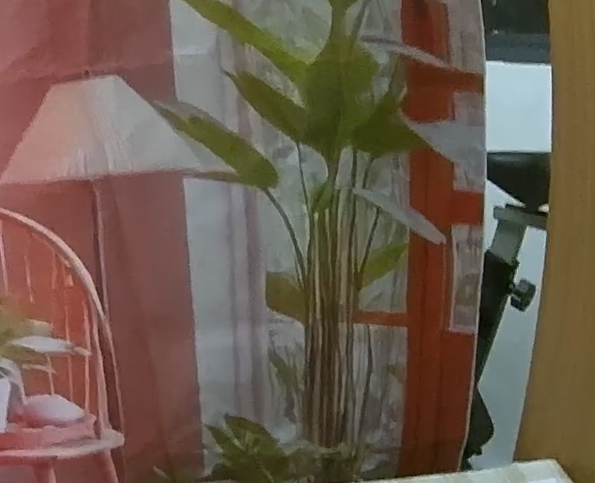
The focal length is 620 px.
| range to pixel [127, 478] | 0.875 m |
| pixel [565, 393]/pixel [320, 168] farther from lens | Pixel [320, 168] |
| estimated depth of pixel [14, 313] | 0.792 m |
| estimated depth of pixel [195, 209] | 0.803 m |
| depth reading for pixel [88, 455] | 0.856 m |
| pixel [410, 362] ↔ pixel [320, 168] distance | 0.308 m |
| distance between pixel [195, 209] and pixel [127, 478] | 0.424 m |
